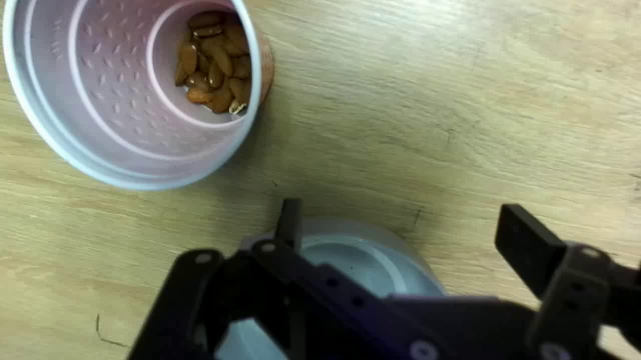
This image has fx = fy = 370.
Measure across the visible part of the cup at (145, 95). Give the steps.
Real size ≈ 9.3 cm
Edges: (16, 95), (260, 95)
Size in the image = 260 - 16 = 244 px
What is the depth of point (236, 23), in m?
0.219
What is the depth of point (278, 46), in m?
0.238
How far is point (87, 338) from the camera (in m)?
0.314
